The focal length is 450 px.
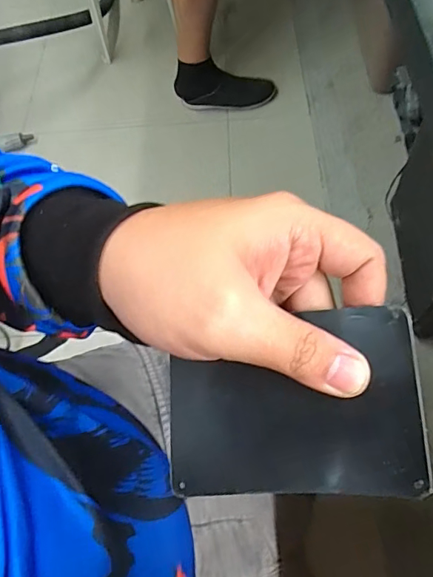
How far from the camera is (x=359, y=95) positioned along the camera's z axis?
119.3 centimetres

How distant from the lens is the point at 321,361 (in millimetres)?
168

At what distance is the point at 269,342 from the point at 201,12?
1154 millimetres

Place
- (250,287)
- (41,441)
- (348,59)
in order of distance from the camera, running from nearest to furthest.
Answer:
(250,287)
(41,441)
(348,59)

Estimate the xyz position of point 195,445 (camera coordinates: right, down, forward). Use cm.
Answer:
(-0.7, 6.2, 19.3)

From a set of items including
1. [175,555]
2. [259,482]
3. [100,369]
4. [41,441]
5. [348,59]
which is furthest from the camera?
[348,59]

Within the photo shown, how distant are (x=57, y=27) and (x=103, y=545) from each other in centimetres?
132.3

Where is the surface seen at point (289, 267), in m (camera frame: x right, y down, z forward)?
(0.030, -0.010, 0.178)

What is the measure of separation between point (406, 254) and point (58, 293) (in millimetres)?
894

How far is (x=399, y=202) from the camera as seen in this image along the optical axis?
0.970m

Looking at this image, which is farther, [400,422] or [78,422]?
[78,422]

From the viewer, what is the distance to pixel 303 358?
0.166 metres

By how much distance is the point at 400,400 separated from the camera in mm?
169

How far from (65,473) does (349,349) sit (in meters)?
0.171

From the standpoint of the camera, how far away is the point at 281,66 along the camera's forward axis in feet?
4.329

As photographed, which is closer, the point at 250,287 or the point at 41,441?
the point at 250,287

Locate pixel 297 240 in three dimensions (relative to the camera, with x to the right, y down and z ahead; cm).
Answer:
(3.3, -2.0, 17.1)

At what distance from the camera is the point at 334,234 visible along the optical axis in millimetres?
173

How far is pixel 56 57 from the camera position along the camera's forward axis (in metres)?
1.243

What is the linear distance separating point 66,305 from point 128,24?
1.337m

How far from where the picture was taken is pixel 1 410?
0.811ft

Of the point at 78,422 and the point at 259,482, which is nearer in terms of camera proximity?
the point at 259,482

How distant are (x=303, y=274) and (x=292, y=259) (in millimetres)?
10
